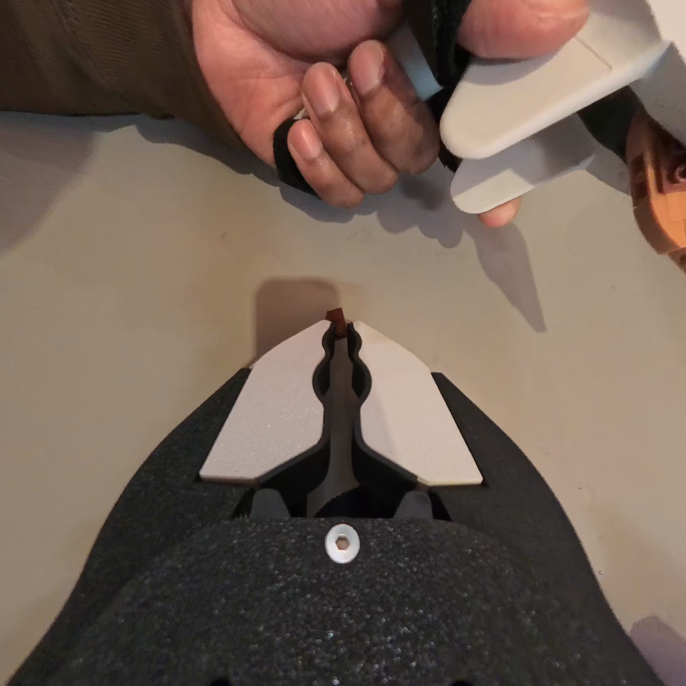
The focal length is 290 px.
**Quick one: depth of the spot at pixel 16,358?**
16cm

**Range to the spot at pixel 455,142?**
9cm

**Along the viewing direction, how far away is the spot at pixel 505,450?**
7cm

**The spot at pixel 587,80 is how far from the camera?**
7cm

**Find the distance between the spot at pixel 455,142 and the spot at pixel 187,471.**
12cm

**The spot at pixel 187,471 closer than the spot at pixel 29,584? (Y/N)**
Y

